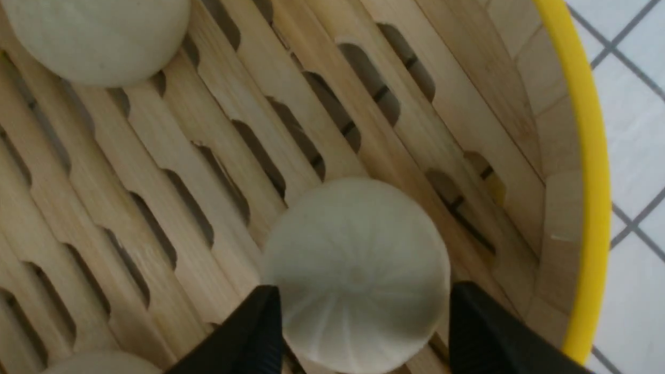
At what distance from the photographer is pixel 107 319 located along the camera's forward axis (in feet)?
0.53

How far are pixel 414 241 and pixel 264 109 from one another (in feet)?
0.23

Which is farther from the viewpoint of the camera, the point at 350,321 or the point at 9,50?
the point at 9,50

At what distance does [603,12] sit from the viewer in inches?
6.83

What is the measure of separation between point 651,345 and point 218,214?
15.7cm

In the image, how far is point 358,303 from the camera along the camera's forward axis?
11.6 cm

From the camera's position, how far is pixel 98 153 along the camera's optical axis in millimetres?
166

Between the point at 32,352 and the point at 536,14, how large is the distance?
186 mm

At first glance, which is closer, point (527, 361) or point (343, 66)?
point (527, 361)

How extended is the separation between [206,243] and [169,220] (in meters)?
0.01

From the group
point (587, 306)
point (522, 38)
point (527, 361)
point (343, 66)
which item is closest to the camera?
point (527, 361)

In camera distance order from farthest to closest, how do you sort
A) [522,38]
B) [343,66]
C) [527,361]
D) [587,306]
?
1. [343,66]
2. [522,38]
3. [587,306]
4. [527,361]

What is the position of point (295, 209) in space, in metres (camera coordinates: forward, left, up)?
(0.129, 0.010, -0.006)

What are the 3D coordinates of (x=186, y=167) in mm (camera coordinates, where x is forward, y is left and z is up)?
(161, 48, 6)

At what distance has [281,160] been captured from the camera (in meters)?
0.16

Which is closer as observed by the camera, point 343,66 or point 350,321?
point 350,321

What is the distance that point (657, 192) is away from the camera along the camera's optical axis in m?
0.17

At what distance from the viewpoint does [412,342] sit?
118 millimetres

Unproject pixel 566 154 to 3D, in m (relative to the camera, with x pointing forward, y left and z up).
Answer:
(0.126, -0.061, 0.009)

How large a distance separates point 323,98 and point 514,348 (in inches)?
3.94

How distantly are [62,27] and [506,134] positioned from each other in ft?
0.42

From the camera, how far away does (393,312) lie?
11.5cm

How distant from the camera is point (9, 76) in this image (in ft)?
0.56
